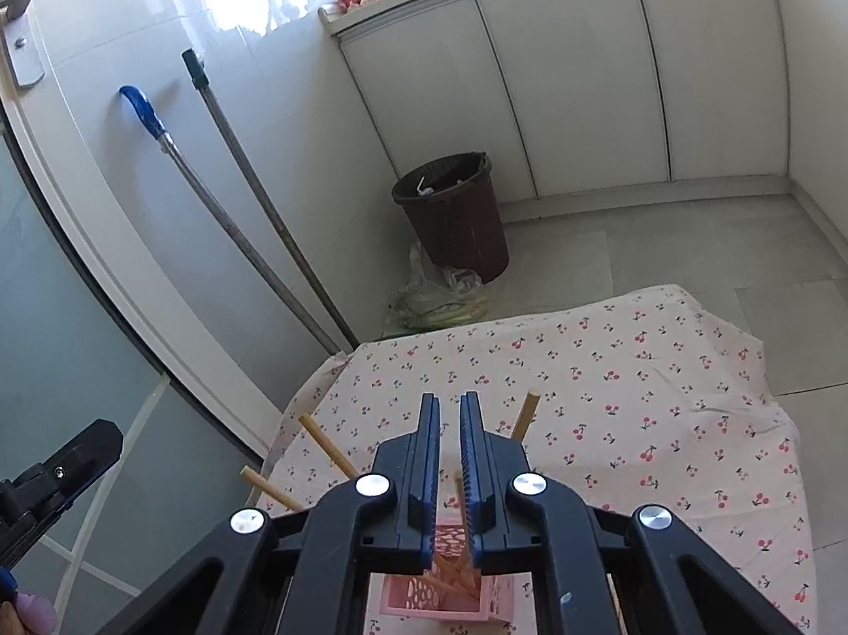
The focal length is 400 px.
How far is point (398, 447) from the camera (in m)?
0.094
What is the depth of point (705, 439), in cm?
31.4
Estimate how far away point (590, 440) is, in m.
0.363
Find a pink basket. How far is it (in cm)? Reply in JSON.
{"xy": [406, 594], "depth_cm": 24.2}
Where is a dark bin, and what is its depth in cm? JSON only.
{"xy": [456, 223], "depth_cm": 93.4}
